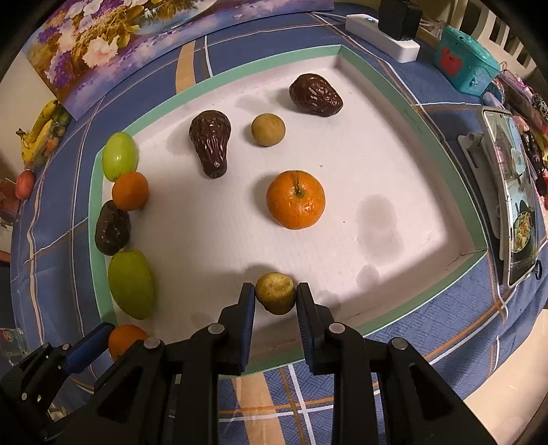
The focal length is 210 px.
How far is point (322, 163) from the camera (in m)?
0.14
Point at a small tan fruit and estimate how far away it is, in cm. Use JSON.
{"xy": [268, 130], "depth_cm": 13.6}
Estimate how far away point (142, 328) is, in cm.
14.0
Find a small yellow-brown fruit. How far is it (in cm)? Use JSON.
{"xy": [275, 297], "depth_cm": 11.1}
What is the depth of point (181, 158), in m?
0.17
